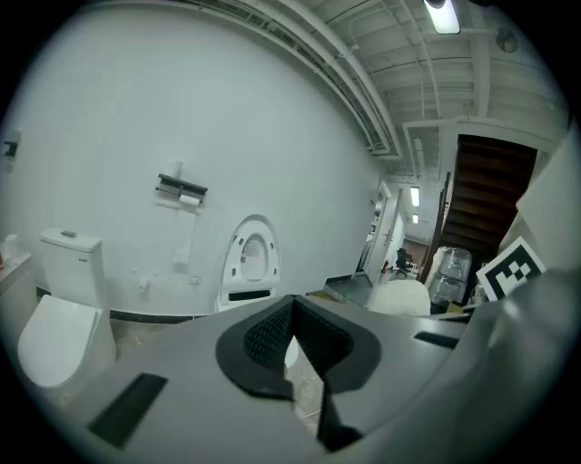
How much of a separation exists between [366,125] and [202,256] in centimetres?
251.2

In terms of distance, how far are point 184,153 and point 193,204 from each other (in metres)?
0.331

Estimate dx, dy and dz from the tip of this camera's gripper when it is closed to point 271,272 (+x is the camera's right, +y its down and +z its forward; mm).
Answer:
(-138, 226, 782)

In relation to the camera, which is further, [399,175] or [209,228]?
[399,175]

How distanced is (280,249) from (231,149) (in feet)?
3.005

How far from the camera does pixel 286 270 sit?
1.359 m

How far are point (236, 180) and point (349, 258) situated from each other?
2.090 metres

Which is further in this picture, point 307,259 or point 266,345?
point 307,259

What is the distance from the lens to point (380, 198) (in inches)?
127.12

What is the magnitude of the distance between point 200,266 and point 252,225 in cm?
48.4

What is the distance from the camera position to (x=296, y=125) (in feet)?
3.447

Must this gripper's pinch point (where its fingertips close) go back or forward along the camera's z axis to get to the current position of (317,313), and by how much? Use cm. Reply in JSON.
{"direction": "back", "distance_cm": 3.1}

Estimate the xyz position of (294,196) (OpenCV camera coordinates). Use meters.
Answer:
(0.030, -0.317, 1.215)

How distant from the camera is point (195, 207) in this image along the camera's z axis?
2.339 feet

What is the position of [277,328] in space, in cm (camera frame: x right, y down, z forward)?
(-1.0, 6.8, 8.3)

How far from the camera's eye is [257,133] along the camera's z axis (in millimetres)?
874

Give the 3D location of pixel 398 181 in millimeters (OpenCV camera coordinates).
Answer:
(2541, -1170, 2635)

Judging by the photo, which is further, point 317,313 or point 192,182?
point 192,182

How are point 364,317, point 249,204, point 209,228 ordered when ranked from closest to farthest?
point 364,317
point 209,228
point 249,204

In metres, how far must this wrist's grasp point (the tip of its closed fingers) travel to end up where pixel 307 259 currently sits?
1.452

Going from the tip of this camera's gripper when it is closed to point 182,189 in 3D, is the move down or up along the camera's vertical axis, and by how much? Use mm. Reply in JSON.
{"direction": "up", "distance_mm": 283}

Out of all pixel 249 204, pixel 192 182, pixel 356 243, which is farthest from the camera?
pixel 356 243

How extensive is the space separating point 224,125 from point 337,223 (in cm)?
157.5

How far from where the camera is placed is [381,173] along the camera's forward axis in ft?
8.105

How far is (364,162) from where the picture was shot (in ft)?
6.286

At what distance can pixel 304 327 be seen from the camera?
0.088 metres

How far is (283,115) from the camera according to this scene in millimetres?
954
